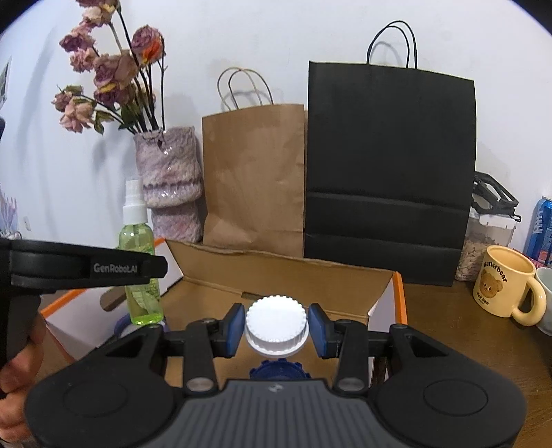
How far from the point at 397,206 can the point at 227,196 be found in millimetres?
294

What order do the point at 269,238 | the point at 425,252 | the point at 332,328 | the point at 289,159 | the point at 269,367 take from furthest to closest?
1. the point at 269,238
2. the point at 289,159
3. the point at 425,252
4. the point at 269,367
5. the point at 332,328

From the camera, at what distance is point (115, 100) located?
0.310 metres

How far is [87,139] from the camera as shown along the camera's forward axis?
0.582 metres

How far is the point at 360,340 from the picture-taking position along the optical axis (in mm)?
80

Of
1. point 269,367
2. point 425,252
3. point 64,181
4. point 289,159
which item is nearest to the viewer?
point 269,367

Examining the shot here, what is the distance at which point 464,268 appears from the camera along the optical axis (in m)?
0.343

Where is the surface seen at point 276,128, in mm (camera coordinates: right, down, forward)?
(-2, -199, 390)

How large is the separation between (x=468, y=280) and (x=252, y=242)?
1.289 feet

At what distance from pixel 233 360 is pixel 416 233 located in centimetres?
30.0

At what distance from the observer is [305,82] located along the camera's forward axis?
1.287 feet

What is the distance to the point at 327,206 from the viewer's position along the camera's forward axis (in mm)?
366

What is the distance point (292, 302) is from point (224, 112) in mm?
404

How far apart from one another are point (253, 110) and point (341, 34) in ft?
0.738

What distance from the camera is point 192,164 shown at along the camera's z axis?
1.475 ft

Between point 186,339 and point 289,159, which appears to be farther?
point 289,159

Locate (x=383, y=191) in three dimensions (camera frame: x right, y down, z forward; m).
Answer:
(0.149, -0.081, 0.333)

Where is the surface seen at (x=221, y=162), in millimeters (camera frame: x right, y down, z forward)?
(-103, -159, 448)

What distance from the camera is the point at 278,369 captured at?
0.679 ft

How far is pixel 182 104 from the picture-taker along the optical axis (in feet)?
1.539

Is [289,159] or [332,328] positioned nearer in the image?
[332,328]

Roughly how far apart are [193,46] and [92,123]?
26.9cm

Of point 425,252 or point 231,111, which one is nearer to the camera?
point 425,252
